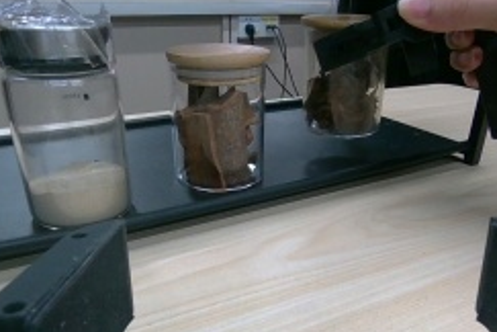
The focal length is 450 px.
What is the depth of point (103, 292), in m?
0.086
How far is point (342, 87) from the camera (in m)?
0.335
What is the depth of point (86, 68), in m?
0.216
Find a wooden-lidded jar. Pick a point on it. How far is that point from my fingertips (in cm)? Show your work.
Where the fingertips would meet: at (307, 238), depth ≈ 11.4 cm
Wooden-lidded jar: at (217, 70), depth ≈ 26.4 cm
Ahead = object depth − fingertip depth = 26.4 − 11.4 = 15.0 cm
Right of the fingertips ≈ -4.0 cm
Down from the fingertips ≈ -9.0 cm
Straight-line distance = √(ahead² + right² + down²) = √(15.0² + (-4.0)² + (-9.0)²) = 17.9 cm
